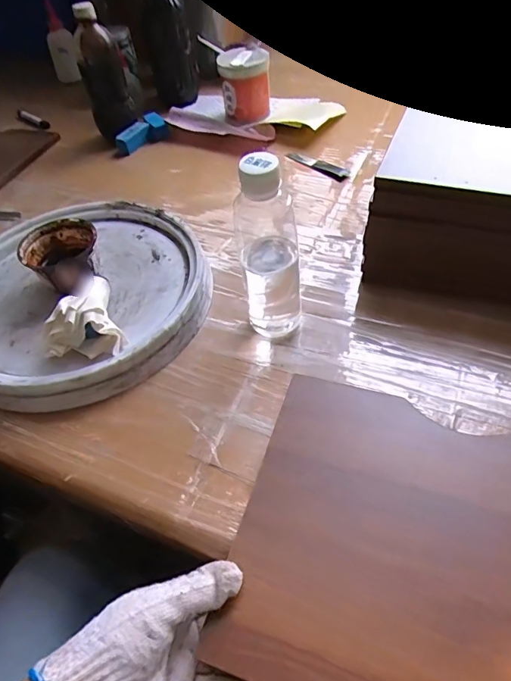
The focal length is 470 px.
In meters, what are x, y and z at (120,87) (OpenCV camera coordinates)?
(-0.216, -0.405, 0.747)

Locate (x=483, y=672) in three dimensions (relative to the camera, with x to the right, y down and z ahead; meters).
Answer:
(0.138, 0.201, 0.287)

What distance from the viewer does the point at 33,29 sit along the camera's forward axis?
1080 mm

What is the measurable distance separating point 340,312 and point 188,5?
2.388 ft

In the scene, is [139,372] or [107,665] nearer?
[107,665]

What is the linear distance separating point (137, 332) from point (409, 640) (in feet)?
1.131

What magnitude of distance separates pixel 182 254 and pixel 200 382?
174mm

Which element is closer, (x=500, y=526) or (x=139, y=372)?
(x=500, y=526)

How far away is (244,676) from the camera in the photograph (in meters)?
0.299

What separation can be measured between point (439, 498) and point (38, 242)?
0.475m

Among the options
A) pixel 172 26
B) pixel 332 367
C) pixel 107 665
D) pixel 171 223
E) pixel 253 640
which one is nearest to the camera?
pixel 107 665

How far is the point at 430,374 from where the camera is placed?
1.455 feet

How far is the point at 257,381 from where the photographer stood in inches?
17.95

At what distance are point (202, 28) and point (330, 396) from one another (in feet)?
2.694

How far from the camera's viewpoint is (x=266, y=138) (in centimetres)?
75.7

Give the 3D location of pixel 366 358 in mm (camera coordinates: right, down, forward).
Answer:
(108, 18, 460)

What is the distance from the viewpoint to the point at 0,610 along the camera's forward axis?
1.454ft

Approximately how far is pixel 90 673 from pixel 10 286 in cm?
42.2

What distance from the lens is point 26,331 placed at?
48.6 cm

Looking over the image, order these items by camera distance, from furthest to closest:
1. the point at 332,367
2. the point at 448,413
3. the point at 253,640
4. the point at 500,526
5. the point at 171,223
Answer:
1. the point at 171,223
2. the point at 332,367
3. the point at 448,413
4. the point at 500,526
5. the point at 253,640

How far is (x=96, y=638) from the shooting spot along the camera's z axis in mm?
279

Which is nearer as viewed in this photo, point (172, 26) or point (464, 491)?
point (464, 491)

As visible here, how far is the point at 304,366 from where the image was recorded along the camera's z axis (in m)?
0.459
